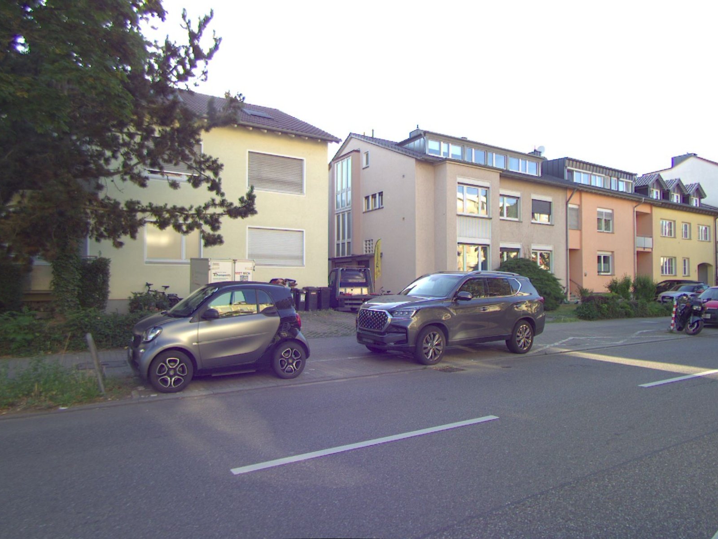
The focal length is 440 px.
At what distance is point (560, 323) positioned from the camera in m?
15.9

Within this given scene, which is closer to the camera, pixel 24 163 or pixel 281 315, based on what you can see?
pixel 281 315

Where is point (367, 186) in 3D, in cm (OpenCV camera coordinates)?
(48, -491, 2719)

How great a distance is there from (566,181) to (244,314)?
28.4 meters

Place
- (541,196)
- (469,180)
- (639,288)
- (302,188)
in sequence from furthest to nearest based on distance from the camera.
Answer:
(541,196), (639,288), (469,180), (302,188)

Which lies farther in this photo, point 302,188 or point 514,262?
point 514,262

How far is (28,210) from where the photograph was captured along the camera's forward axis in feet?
26.6

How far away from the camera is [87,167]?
985 cm

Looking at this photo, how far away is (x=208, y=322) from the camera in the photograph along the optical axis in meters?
6.54

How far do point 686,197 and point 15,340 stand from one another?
51.4 meters

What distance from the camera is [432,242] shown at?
24167mm

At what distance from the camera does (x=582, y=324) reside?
15.9m

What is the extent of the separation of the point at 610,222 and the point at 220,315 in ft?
113

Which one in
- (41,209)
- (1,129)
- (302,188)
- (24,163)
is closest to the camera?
(1,129)

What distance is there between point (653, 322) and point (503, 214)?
11.9 m

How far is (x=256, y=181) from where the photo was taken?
18912 mm

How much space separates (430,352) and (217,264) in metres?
6.43

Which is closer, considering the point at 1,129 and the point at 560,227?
the point at 1,129

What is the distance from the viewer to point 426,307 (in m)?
8.72

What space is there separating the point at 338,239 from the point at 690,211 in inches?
1313

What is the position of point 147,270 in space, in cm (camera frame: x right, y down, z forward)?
(-806, 4, 1642)

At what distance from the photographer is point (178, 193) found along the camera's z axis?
56.0 ft

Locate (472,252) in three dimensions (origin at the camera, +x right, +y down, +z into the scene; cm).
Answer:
(675, -96, 2679)
